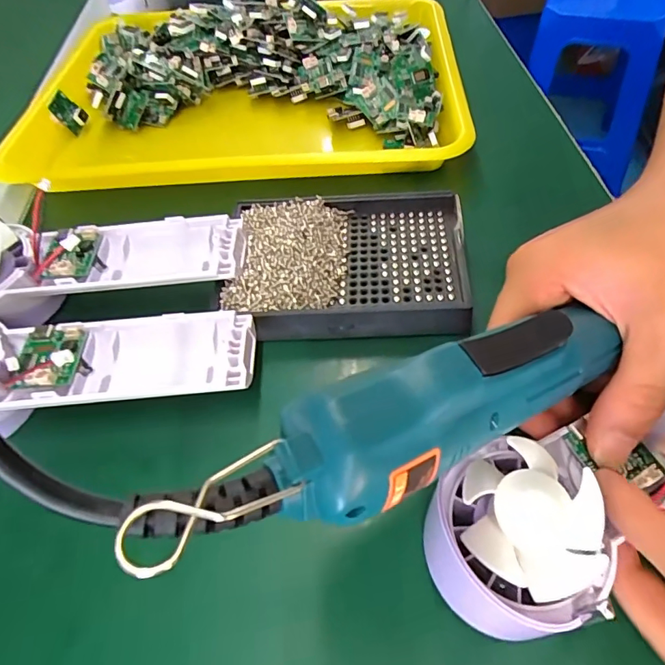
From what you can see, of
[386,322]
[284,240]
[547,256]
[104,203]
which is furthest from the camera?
[104,203]

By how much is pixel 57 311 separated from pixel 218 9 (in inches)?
11.21

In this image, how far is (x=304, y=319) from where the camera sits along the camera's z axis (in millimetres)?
250

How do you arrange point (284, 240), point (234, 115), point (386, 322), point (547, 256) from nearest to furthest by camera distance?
point (547, 256) → point (386, 322) → point (284, 240) → point (234, 115)

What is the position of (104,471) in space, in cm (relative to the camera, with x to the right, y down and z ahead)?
(-10.7, 6.5, 24.7)

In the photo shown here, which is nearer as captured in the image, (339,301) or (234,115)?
(339,301)

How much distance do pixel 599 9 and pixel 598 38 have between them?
0.057 m

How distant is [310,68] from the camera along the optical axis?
1.222ft

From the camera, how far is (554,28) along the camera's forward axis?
0.957 m

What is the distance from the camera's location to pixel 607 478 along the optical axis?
0.558ft

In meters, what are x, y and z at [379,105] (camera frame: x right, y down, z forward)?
(0.035, -0.169, 0.339)

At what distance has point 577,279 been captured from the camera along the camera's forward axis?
18.0cm

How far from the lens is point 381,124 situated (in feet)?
1.121

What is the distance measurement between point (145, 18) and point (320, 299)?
1.199 feet

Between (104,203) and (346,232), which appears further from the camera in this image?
(104,203)

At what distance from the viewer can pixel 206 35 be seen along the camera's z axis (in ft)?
1.223

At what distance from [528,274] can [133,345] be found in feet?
0.631

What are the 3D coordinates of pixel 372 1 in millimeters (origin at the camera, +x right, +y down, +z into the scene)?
(38, -314, 425)

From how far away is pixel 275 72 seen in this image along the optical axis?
15.29 inches

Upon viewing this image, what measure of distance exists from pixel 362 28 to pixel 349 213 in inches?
7.27

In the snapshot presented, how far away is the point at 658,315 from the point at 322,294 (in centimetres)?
15.8

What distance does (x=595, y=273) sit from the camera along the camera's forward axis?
178 millimetres

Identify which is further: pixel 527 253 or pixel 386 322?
pixel 386 322
